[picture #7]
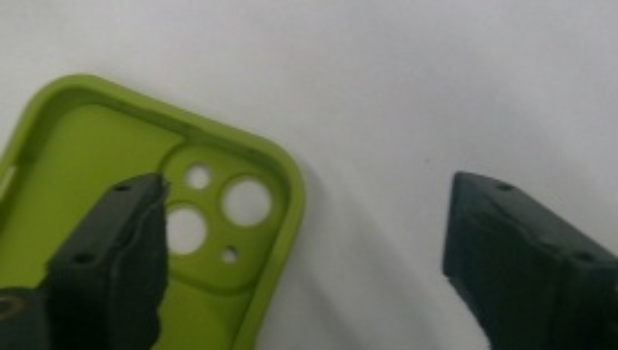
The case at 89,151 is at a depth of 0.132 meters.
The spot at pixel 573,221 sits 0.134 meters from the camera.
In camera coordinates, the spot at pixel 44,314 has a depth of 0.058 meters.
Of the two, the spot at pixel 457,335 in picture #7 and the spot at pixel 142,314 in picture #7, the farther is the spot at pixel 457,335 in picture #7.
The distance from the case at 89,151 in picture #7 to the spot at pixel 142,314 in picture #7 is 0.072 meters.
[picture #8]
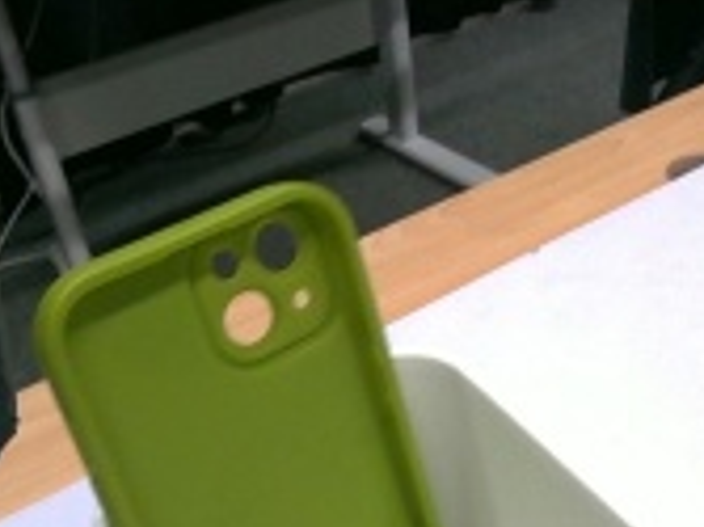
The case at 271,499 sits 0.219 meters from the camera.
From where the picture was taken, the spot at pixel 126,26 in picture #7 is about 0.140 meters away.
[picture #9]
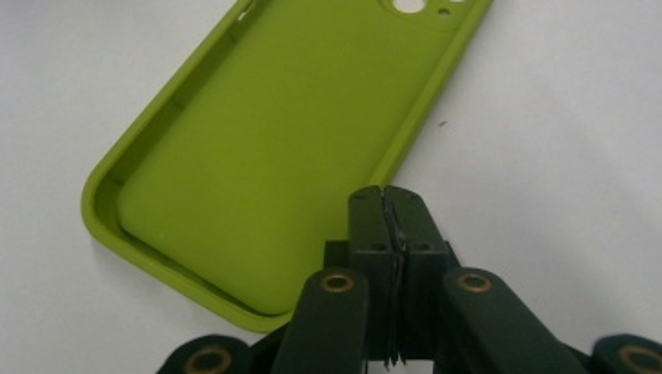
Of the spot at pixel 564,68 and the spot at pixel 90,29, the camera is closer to the spot at pixel 564,68.
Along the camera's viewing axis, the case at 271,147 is 0.117 meters out.
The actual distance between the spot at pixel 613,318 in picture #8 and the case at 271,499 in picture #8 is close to 0.225 meters.
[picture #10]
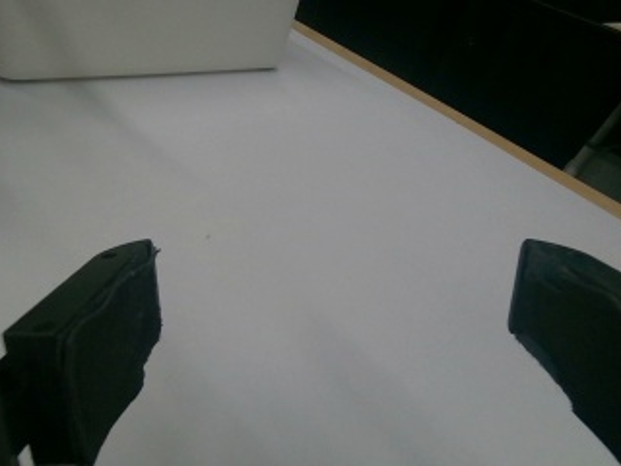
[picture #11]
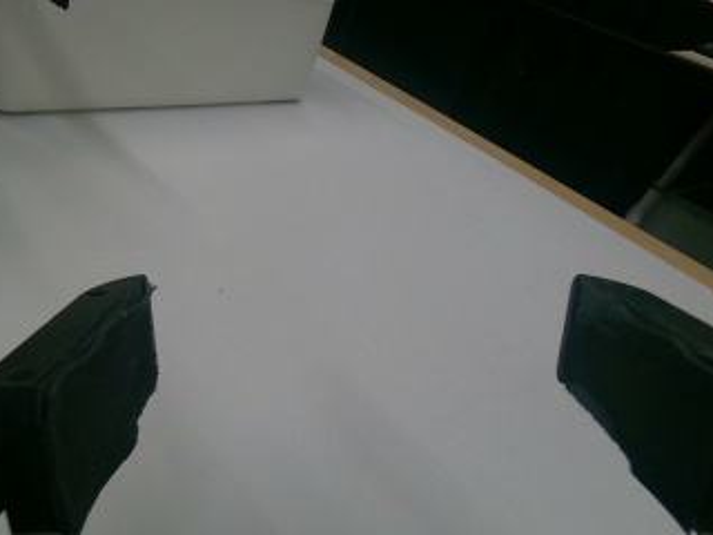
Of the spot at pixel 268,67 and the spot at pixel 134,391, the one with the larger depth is the spot at pixel 268,67.
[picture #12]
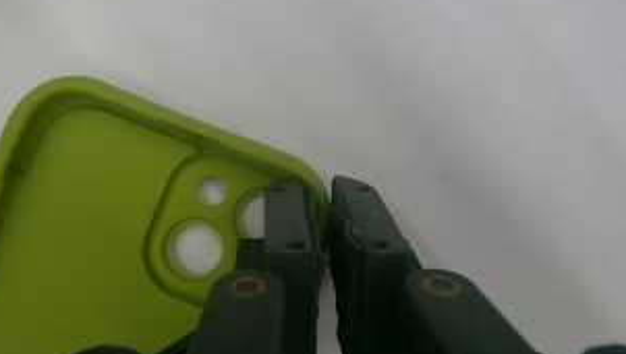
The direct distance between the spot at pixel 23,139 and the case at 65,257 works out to 0.025 meters.
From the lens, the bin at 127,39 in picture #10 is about 0.321 meters away.
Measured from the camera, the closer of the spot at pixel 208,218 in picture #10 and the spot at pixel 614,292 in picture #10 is the spot at pixel 614,292 in picture #10.
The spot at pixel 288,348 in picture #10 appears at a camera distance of 0.191 meters.
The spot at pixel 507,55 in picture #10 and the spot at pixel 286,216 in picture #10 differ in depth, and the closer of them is the spot at pixel 286,216 in picture #10.
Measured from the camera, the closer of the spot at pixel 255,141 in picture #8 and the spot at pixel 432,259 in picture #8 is the spot at pixel 432,259 in picture #8.
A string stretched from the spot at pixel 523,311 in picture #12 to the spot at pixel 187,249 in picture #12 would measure 0.088 meters.
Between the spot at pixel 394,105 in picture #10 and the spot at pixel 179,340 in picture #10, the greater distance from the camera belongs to the spot at pixel 394,105 in picture #10.
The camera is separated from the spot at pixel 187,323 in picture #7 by 0.124 meters.
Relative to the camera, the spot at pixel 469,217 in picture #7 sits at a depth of 0.093 meters.
